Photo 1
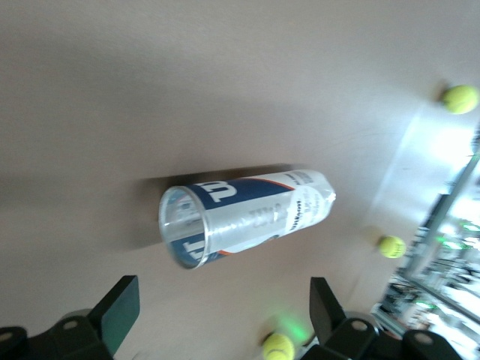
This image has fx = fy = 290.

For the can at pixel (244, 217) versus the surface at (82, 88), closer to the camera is the surface at (82, 88).
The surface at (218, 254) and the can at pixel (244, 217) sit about 4.0 centimeters from each other.
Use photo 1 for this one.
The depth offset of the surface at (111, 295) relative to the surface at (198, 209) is -11.4 centimeters.
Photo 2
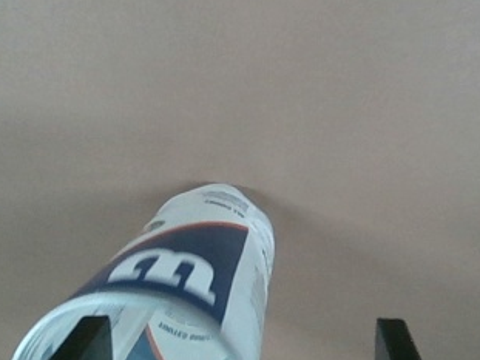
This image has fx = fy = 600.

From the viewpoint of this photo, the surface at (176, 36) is 37.0 centimeters away.
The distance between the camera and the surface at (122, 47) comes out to 37.5 centimeters.
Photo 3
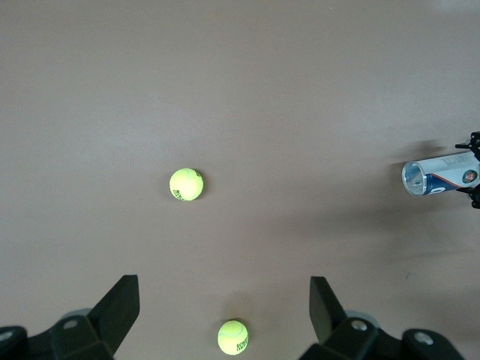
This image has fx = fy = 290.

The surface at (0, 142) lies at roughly 62.7 centimeters from the camera.
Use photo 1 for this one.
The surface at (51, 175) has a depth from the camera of 20.7 centimeters.
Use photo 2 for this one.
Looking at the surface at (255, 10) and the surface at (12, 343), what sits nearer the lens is the surface at (255, 10).
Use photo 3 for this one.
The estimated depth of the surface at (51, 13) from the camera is 60.2 centimeters.
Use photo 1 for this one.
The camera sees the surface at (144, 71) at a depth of 21.9 centimeters.
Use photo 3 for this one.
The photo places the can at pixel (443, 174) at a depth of 56.2 centimeters.
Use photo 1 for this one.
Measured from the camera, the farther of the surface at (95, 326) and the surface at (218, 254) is the surface at (218, 254).
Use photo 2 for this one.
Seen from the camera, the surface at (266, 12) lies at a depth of 36.2 centimeters.
